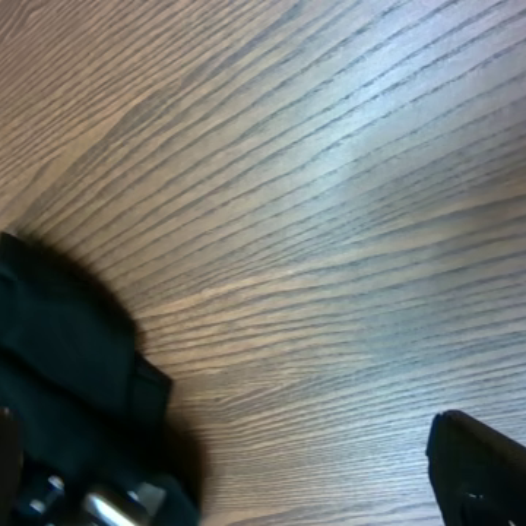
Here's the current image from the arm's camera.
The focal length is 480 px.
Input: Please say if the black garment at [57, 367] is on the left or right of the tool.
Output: left
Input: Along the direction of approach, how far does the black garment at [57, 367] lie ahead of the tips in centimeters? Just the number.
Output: 20.8
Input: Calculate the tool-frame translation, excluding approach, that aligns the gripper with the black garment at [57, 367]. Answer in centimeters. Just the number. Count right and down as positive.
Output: [-12.2, 14.2]
